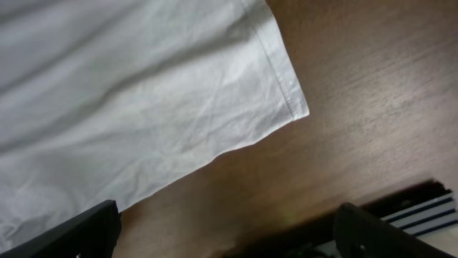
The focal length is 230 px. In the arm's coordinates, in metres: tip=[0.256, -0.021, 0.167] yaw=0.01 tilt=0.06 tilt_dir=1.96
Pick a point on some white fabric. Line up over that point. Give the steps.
White fabric: pixel (148, 83)
Spot straight below the gripper: (231, 101)
Error right in the picture ≈ -0.092 m
Error up in the picture ≈ 0.019 m
Picture right, in the arm's axes = (cos(yaw), sin(yaw)) = (cos(0.01), sin(0.01)) = (1.000, 0.010)
Picture up, in the arm's axes = (-sin(yaw), cos(yaw)) = (-0.010, 1.000)
Move = error right × picture right + error up × picture up = -0.092 × (1.000, 0.010) + 0.019 × (-0.010, 1.000) = (-0.092, 0.018) m
New position = tip + move = (0.256, -0.021) + (-0.092, 0.018) = (0.164, -0.003) m
Length of the move = √((-0.092)² + 0.018²) = 0.094 m
Lined up before moving (within 0.02 m)? 0.094 ≥ 0.02, so no
